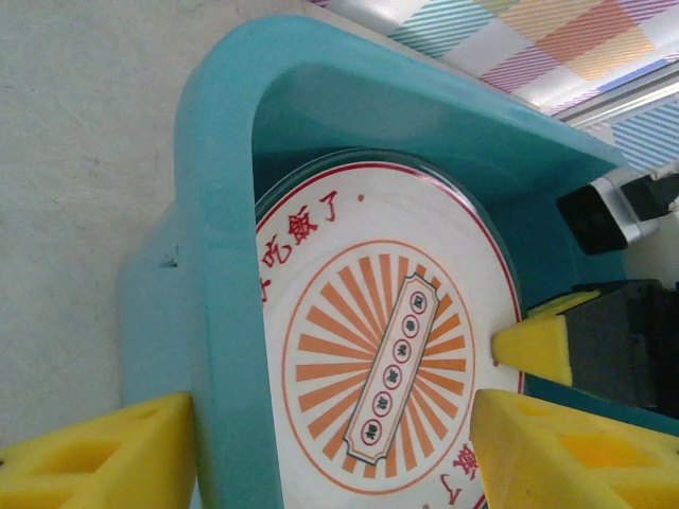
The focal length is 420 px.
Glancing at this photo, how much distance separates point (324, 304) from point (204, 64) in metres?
0.103

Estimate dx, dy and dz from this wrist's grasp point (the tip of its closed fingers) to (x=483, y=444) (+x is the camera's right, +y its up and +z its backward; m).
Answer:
(0.031, -0.005, 0.005)

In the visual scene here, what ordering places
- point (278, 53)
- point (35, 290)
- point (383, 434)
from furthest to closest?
point (35, 290)
point (383, 434)
point (278, 53)

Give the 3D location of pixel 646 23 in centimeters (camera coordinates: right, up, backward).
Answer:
(38.3, 28.4, -50.5)

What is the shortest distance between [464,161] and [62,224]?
0.720 feet

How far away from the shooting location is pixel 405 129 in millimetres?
167

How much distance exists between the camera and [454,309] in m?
0.211

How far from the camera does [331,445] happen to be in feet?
0.546

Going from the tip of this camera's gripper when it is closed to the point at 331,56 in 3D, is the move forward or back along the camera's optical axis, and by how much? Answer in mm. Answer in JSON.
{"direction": "forward", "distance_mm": 25}

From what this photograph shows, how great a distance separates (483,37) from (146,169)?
0.424m

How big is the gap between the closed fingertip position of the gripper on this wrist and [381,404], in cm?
9.6

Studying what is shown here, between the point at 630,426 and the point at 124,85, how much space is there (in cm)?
29.8

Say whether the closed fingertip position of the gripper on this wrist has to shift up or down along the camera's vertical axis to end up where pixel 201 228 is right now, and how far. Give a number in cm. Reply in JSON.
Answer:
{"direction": "up", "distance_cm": 4.1}

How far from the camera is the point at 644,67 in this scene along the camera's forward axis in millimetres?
606

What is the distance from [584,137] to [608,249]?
6.7 centimetres

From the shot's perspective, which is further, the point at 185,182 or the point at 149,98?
the point at 149,98

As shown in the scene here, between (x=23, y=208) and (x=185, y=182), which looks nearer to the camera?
(x=185, y=182)

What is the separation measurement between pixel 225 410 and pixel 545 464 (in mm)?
57

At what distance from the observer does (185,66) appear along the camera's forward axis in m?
0.291

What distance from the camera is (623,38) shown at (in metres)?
0.526

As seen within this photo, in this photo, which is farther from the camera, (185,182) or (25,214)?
(25,214)

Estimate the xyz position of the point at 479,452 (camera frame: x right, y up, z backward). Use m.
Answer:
(0.032, -0.043, -0.091)

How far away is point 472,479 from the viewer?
203 millimetres

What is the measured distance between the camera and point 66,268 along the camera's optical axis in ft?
0.732

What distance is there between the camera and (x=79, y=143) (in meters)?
0.239

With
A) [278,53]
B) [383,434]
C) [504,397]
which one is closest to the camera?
[504,397]

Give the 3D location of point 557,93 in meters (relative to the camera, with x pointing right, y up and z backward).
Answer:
(0.352, 0.255, -0.648)
